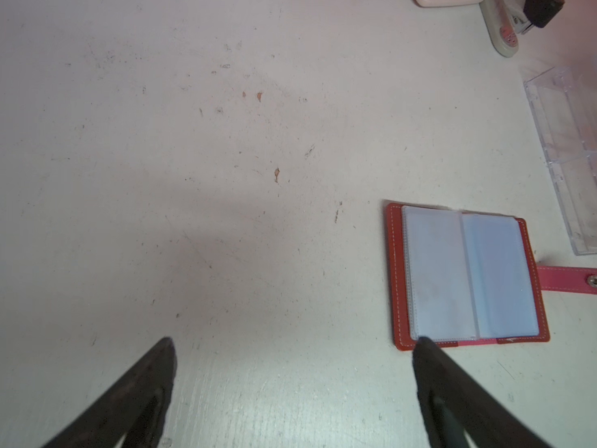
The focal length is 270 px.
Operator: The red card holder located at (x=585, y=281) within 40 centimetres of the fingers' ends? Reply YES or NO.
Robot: YES
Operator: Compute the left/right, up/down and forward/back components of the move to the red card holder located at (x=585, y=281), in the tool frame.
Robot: right 26.5 centimetres / down 8.3 centimetres / forward 12.3 centimetres
